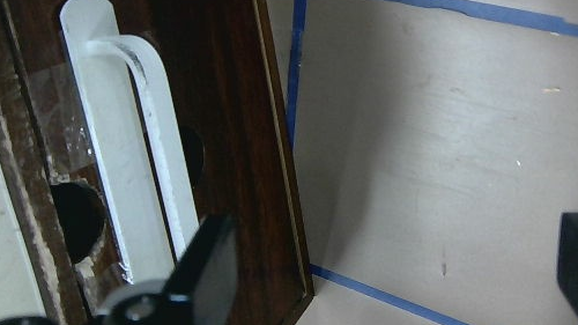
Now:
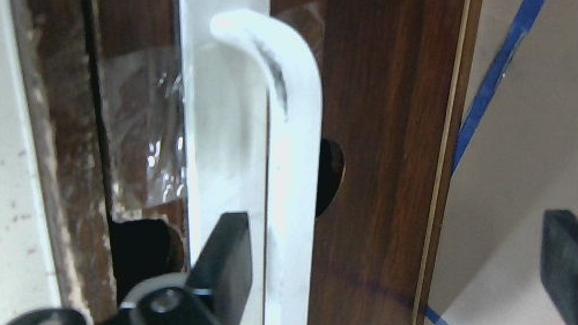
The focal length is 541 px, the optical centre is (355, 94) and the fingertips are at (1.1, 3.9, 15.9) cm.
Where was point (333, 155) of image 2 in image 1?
[193, 139]
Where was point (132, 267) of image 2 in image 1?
[70, 221]
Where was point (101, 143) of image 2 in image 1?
[35, 130]
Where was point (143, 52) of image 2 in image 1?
[49, 69]
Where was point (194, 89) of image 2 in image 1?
[85, 88]
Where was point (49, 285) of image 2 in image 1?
[17, 238]
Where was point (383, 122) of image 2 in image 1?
[223, 112]
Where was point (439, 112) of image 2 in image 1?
[265, 103]
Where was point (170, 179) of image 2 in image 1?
[82, 151]
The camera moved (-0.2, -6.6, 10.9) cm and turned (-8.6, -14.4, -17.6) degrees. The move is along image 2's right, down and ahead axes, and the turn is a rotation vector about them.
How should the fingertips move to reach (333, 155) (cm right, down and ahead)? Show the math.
Same point in image 1: (193, 139)
Lens distortion: small
With the camera's turn undone = (193, 139) rotated by (8.6, 14.4, 17.6) degrees = (338, 29)
Disparity in y = 29 − 155 = -126 px
Pixels from centre = 29 − 94 = -65 px
Depth = (focal length × move down − pixels from centre × move ahead) ÷ disparity = (541 × (-6.6) − (-65) × 10.9) ÷ (-126) = (-3570.6 − (-708.5)) ÷ (-126) = -2862.1 ÷ (-126) = 22.7 cm
Right of the camera = (x − centre x) × depth ÷ focal length = (333 − 355) × 22.7 ÷ 541 = -0.9 cm
Down from the camera = (y − centre y) × depth ÷ focal length = (155 − 94) × 22.7 ÷ 541 = 2.6 cm
From the fingertips = (right, down, depth) − fingertips = (-0.9, 2.6, 22.7) − (1.1, 3.9, 15.9) = (-2.0, -1.3, 6.8) cm
Is that point where the fingertips would close? no
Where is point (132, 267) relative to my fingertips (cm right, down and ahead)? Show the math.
Same point in image 1: (70, 221)
Lens distortion: small
With the camera's turn undone = (70, 221) rotated by (8.6, 14.4, 17.6) degrees = (217, 68)
Disparity in y = 68 − 267 = -199 px
Pixels from centre = 68 − 94 = -26 px
Depth = (focal length × move down − pixels from centre × move ahead) ÷ disparity = (541 × (-6.6) − (-26) × 10.9) ÷ (-199) = (-3570.6 − (-283.4)) ÷ (-199) = -3287.2 ÷ (-199) = 16.5 cm
Right of the camera = (x − centre x) × depth ÷ focal length = (132 − 355) × 16.5 ÷ 541 = -6.8 cm
Down from the camera = (y − centre y) × depth ÷ focal length = (267 − 94) × 16.5 ÷ 541 = 5.3 cm
From the fingertips = (right, down, depth) − fingertips = (-6.8, 5.3, 16.5) − (1.1, 3.9, 15.9) = (-7.9, 1.4, 0.6) cm
Is that point where the fingertips would close? no
